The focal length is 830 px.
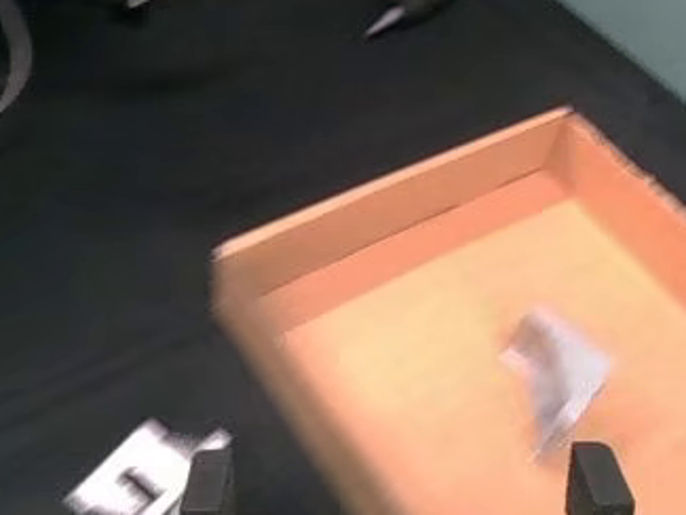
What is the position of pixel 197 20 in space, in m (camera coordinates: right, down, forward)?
(-0.086, -0.141, 0.481)

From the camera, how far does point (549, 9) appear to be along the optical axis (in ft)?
1.802

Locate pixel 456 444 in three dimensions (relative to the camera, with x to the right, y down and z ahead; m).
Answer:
(0.045, 0.073, 0.337)

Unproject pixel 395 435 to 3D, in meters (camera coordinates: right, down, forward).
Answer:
(0.021, 0.069, 0.335)

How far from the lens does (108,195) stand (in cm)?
38.9

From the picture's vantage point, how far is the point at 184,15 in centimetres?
48.2

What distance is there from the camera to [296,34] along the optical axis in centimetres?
48.8

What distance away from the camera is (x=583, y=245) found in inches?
16.39

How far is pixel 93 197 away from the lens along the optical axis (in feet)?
1.269

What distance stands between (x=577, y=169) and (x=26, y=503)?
0.296 m

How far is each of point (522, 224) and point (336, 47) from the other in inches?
6.26

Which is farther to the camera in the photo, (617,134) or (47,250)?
(617,134)

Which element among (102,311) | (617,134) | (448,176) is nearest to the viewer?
(102,311)

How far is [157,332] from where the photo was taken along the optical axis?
0.349 metres

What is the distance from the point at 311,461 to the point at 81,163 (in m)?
0.183

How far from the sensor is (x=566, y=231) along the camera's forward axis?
0.421 meters

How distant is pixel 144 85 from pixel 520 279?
22.1 centimetres

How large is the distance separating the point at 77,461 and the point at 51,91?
0.204 metres

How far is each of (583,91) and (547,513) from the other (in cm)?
27.1

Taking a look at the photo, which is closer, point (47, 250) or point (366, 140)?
point (47, 250)

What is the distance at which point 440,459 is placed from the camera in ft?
1.090

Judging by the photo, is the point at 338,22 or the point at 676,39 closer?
the point at 338,22

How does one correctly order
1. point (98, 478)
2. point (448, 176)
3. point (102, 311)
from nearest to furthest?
point (98, 478) < point (102, 311) < point (448, 176)
